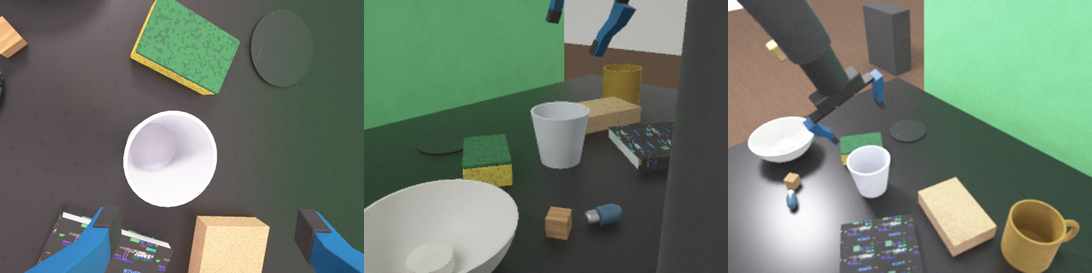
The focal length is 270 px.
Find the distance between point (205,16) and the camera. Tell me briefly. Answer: Somewhere near 32 centimeters.
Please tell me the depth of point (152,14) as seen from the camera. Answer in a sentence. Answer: The camera is 26 centimeters from point (152,14).
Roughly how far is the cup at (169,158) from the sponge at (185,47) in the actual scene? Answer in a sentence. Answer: I get 13 centimeters.
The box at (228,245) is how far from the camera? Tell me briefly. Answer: 33 centimeters or so.
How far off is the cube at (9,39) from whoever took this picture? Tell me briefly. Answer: 24 centimeters from the camera.
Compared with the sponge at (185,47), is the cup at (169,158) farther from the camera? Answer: Yes.
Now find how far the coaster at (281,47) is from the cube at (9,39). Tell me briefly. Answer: Somewhere around 30 centimeters.
